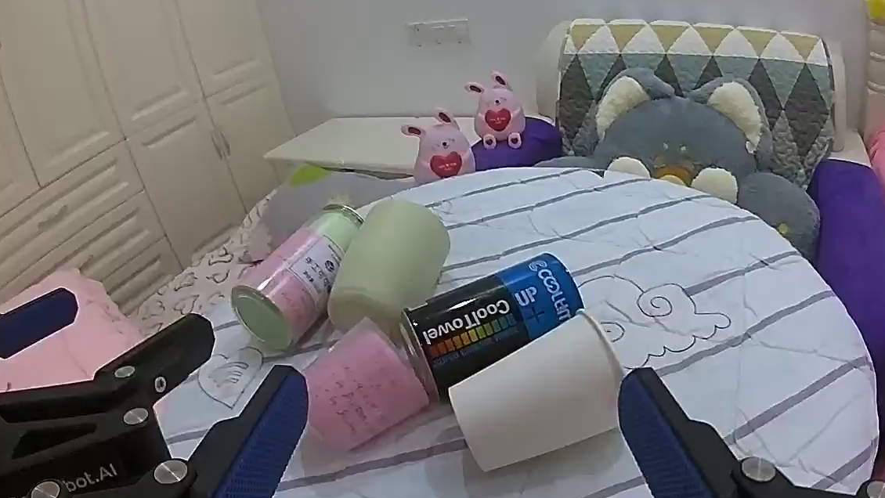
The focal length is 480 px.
1. An instruction says 'move ___ from the white paper cup at [554, 391] to reach the pink cup at [362, 388]' in the camera's view. Which word would make it wrong, left or right?
right
2. If the pink cup at [362, 388] shifted slightly right in the frame, would the horizontal distance between the pink cup at [362, 388] and the white paper cup at [554, 391] shrink?
yes
